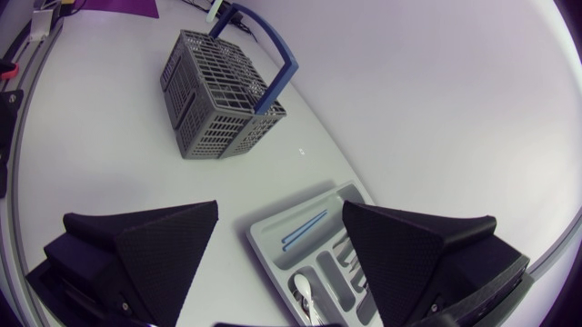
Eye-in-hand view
The spot at (x=249, y=42) closer than 120cm to the lens? Answer yes or no.
yes

For my depth test, please say which of the spot at (x=188, y=235) and the spot at (x=170, y=163) is the farther object.
the spot at (x=170, y=163)

Which sits further from the lens, the spot at (x=319, y=212) or the spot at (x=223, y=193)?
the spot at (x=319, y=212)

